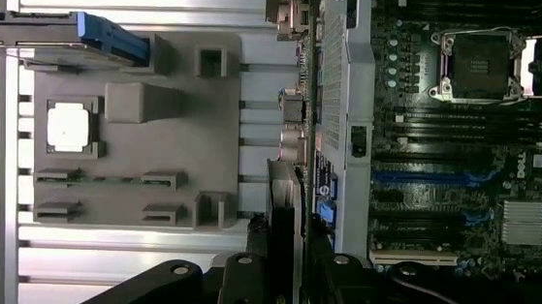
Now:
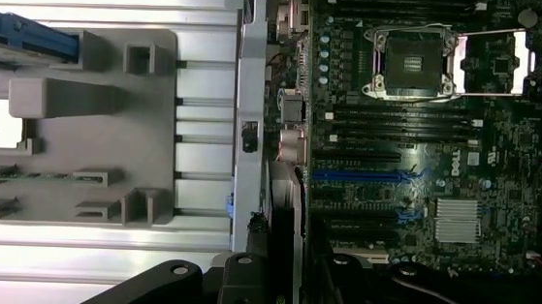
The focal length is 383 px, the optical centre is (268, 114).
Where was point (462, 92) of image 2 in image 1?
[530, 95]
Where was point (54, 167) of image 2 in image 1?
[118, 171]
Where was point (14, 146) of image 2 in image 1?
[79, 150]
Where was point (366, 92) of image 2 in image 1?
[434, 95]
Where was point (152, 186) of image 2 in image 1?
[216, 189]
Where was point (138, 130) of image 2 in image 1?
[202, 133]
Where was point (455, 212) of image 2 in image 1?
[521, 214]
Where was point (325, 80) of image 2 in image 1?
[393, 83]
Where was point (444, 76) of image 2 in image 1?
[511, 78]
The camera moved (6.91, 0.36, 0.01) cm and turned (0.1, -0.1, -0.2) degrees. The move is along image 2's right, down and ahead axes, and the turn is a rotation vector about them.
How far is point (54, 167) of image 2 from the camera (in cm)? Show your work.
In image 1: (118, 171)
Lens distortion: small
With the camera's turn undone = (118, 171) rotated by (-0.1, 0.1, 0.2) degrees = (119, 171)
Shift in x = 119 - 54 = 65 px
Pixels from centre = 119 - 268 = -149 px
Depth = (focal length × move right - pixels from centre × move ahead) / shift = (383 × 6.91 - (-149) × 0.01) / 65 = (2646.53 - (-1.49)) / 65 = 2648.02 / 65 = 40.7 cm
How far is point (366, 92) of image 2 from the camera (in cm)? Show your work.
In image 1: (434, 95)
Lens distortion: small
With the camera's turn undone = (434, 95) rotated by (-0.1, 0.1, 0.2) degrees = (435, 96)
Shift in x = 435 - 366 = 69 px
Pixels from centre = 435 - 268 = 167 px
Depth = (focal length × move right - pixels from centre × move ahead) / shift = (383 × 6.91 - 167 × 0.01) / 69 = (2646.53 - 1.67) / 69 = 2644.86 / 69 = 38.3 cm
